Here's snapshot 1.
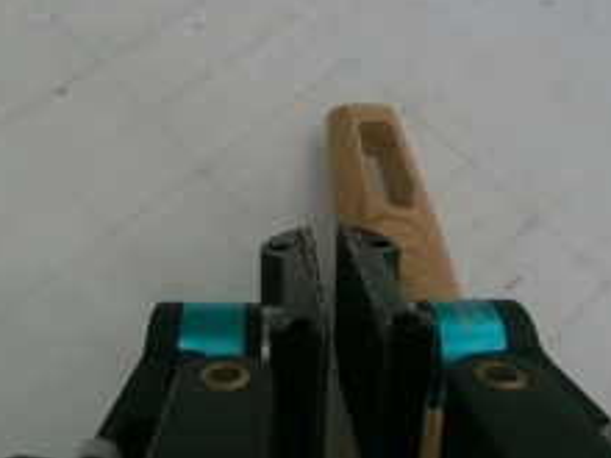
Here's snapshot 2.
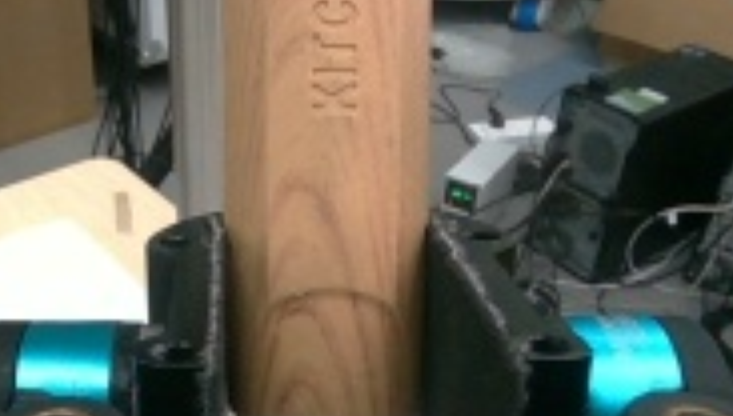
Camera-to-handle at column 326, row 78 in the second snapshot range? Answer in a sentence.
The handle at column 326, row 78 in the second snapshot lies at roughly 10.0 centimetres from the camera.
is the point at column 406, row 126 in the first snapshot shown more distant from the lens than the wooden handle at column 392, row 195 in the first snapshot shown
Yep
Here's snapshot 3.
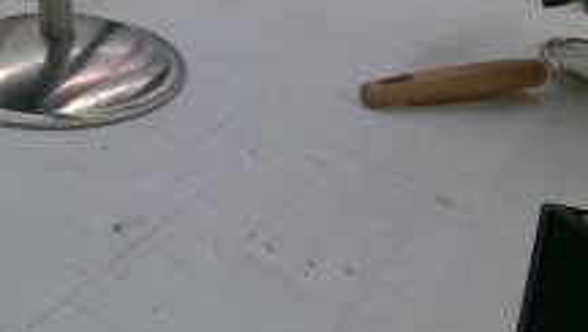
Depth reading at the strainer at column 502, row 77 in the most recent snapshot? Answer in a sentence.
From the lens, the strainer at column 502, row 77 in the most recent snapshot is about 38.6 centimetres away.
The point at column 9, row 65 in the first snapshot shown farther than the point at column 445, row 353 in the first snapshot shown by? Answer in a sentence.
Compared with the point at column 445, row 353 in the first snapshot shown, the point at column 9, row 65 in the first snapshot shown is farther from the lens by 6.4 centimetres.
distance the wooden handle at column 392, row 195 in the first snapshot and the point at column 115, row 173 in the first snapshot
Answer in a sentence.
The 3D distance between the wooden handle at column 392, row 195 in the first snapshot and the point at column 115, row 173 in the first snapshot comes to 6.2 centimetres.
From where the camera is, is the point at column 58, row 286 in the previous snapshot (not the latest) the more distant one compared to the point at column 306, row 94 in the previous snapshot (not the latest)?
Yep
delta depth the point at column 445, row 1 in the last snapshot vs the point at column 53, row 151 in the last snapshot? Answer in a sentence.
Depth-wise, the point at column 445, row 1 in the last snapshot exceeds the point at column 53, row 151 in the last snapshot by 35.3 centimetres.
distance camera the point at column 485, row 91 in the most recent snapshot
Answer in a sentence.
The camera's distance to the point at column 485, row 91 in the most recent snapshot comes out to 38.7 centimetres.
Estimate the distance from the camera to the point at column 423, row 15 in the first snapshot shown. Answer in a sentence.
Relative to the camera, the point at column 423, row 15 in the first snapshot shown sits at a depth of 16.5 centimetres.
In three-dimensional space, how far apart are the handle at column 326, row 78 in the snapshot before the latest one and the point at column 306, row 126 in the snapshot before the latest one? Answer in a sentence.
The estimated distance from the point at column 306, row 126 in the snapshot before the latest one to the handle at column 326, row 78 in the snapshot before the latest one is 0.6 centimetres.
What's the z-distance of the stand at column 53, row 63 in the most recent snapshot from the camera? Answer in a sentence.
The camera's distance to the stand at column 53, row 63 in the most recent snapshot comes out to 30.6 centimetres.
